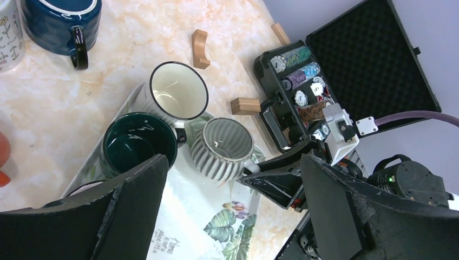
If the arm jogs its gripper a bit to the left in the camera image, does that move it toward or away from the handle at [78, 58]?
Answer: toward
If the robot was trying to centre the handle, did its aim overshoot to the right?
Answer: yes
